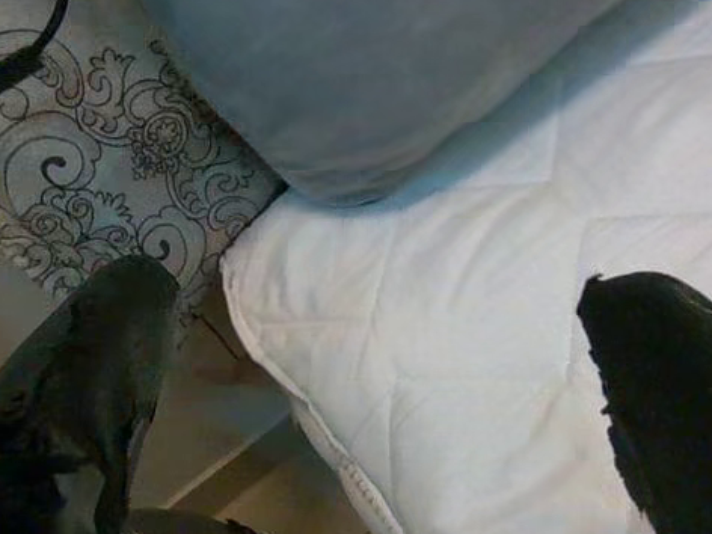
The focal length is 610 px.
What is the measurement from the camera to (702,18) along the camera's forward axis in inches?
14.88

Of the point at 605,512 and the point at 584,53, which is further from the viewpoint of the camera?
the point at 584,53

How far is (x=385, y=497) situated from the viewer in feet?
1.085

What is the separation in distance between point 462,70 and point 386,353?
0.158m

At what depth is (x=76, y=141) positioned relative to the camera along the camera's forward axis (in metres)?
0.377

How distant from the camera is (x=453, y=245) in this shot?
34.6cm

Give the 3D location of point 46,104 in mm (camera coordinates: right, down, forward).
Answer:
(-191, -100, 364)

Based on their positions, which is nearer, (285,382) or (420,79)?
(420,79)

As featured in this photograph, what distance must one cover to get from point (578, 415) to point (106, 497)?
240 mm

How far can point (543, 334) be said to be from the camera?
29.6 centimetres

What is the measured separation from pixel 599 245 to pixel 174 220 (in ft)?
0.864

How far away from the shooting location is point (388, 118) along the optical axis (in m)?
0.323

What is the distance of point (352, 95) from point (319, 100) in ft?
0.056

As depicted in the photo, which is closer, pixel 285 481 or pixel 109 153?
pixel 109 153

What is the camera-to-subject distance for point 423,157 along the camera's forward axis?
0.364m

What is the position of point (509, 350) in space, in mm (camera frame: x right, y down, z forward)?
(73, 40, 300)

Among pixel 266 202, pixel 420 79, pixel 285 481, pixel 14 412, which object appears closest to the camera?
pixel 14 412

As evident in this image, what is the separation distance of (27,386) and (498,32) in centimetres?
30.9

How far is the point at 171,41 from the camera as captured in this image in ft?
1.038

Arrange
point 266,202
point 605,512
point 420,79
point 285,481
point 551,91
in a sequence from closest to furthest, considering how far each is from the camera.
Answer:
point 605,512 < point 420,79 < point 551,91 < point 266,202 < point 285,481

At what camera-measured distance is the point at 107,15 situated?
1.169 ft

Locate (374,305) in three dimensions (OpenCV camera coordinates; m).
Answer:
(0.010, 0.022, 0.354)

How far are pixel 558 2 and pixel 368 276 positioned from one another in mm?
184
